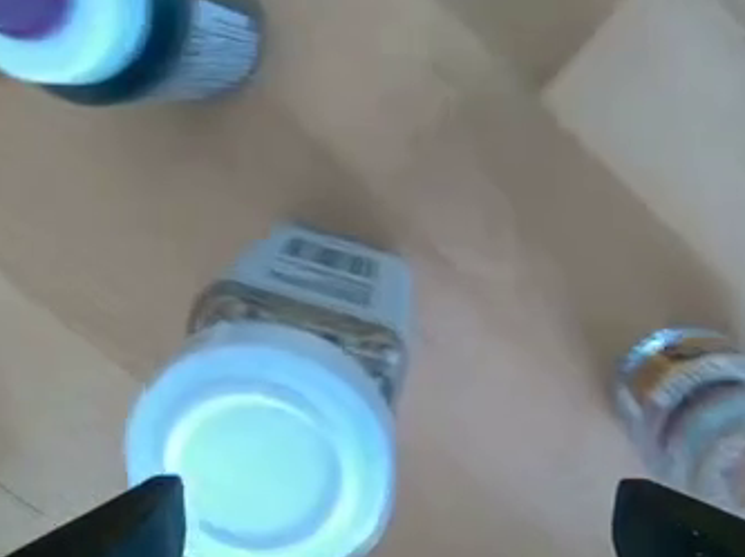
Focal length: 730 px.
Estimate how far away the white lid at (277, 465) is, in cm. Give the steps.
Real size ≈ 4.5 cm
Endpoints: (175, 363), (363, 551)
Size in the image = √((363 - 175)² + (551 - 363)²) = 266 px
Depth = focal length × real size / size in the image = 730 × 4.5 / 266 = 12.3 cm
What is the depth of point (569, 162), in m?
0.198
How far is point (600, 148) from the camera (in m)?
0.196
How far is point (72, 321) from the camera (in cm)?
22.9
